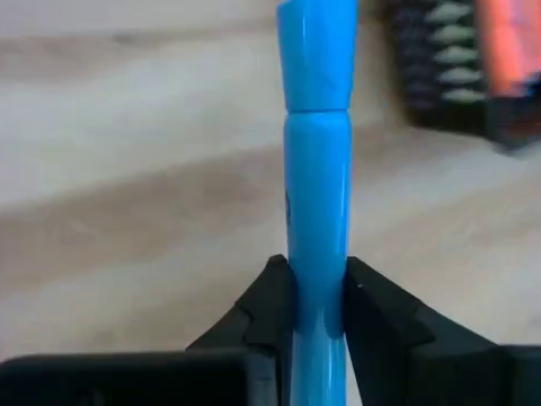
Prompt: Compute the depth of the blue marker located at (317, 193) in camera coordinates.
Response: ~0.080 meters.

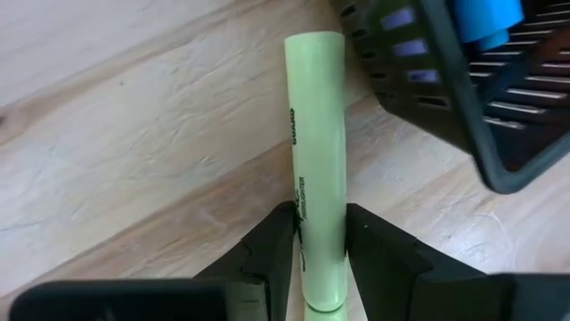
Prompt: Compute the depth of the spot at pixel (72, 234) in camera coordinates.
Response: ~0.086 meters.

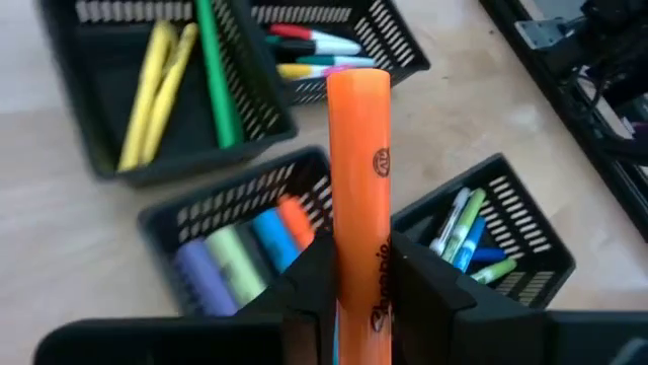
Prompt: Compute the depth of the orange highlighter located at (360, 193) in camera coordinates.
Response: ~0.086 meters.

